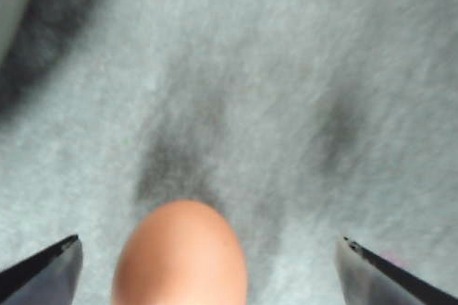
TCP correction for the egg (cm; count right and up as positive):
(-1.0, -0.4)
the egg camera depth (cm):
11.9
